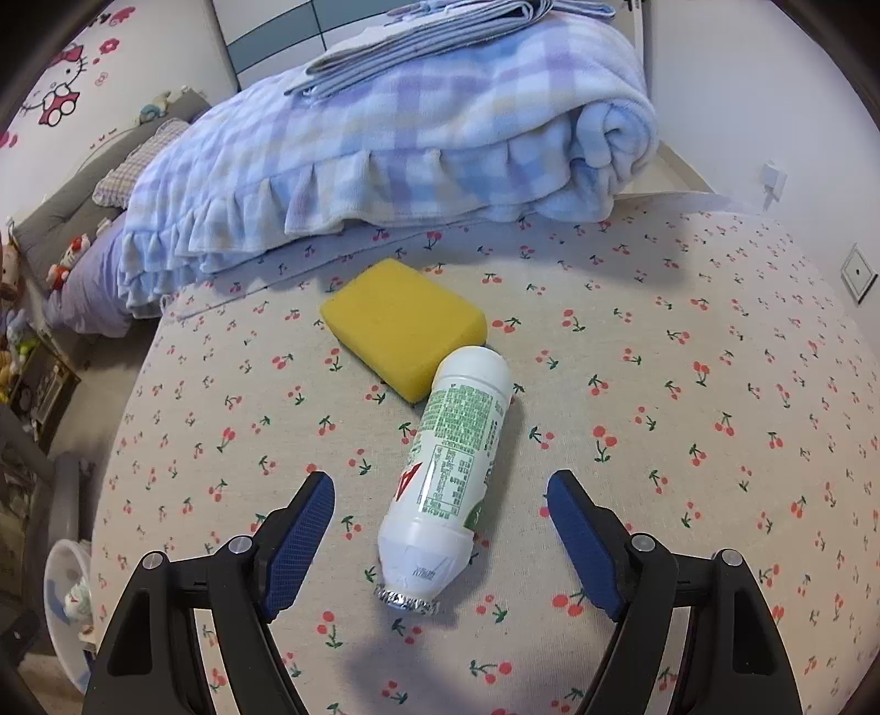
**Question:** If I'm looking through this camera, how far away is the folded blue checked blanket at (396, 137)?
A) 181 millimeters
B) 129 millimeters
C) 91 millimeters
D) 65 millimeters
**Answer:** A

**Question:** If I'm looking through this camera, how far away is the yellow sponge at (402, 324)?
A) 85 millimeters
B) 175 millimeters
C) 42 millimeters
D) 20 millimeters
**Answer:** B

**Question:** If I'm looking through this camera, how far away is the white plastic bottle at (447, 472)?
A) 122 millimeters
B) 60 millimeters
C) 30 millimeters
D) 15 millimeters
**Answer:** A

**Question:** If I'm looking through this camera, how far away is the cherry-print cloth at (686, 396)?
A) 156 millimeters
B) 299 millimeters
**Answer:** A

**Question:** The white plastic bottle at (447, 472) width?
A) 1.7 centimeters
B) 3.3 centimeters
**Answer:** B

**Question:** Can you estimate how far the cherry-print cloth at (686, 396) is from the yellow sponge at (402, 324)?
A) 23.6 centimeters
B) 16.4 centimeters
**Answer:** B

